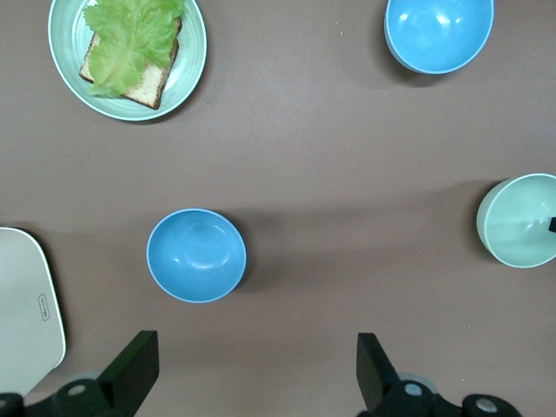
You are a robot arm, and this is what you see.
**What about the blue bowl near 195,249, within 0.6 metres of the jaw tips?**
yes

